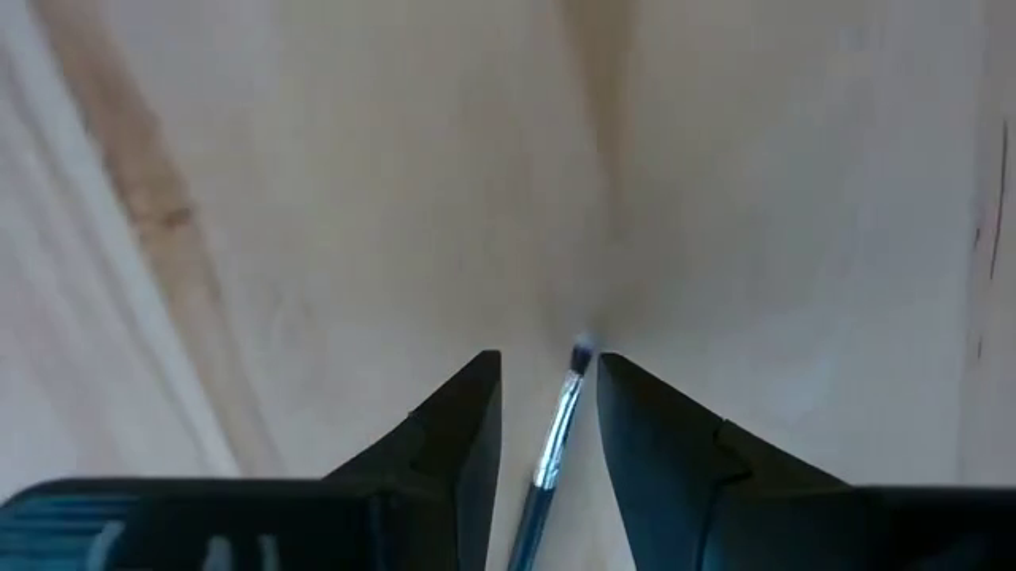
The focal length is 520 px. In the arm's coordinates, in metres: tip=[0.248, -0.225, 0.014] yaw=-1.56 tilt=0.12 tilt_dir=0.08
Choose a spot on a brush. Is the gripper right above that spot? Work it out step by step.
Brush: pixel (583, 349)
Spot straight below the gripper: (553, 351)
Offset right in the image ~ 0.008 m
Offset up in the image ~ 0.000 m
Image right, in the arm's axes = (cos(yaw), sin(yaw)) = (cos(-1.56), sin(-1.56)) = (0.011, -1.000)
Image up, in the arm's axes = (-sin(yaw), cos(yaw)) = (1.000, 0.011)
Move = offset right * image right + offset up * image up = 0.008 * (0.011, -1.000) + 0.000 * (1.000, 0.011) = (0.000, -0.008) m
Goal = tip + move = (0.248, -0.225) + (0.000, -0.008) = (0.248, -0.233) m
Distance to move = sqrt(0.000**2 + (-0.008)**2) = 0.008 m
Lined up (within 0.02 m)? 0.008 < 0.02, so yes
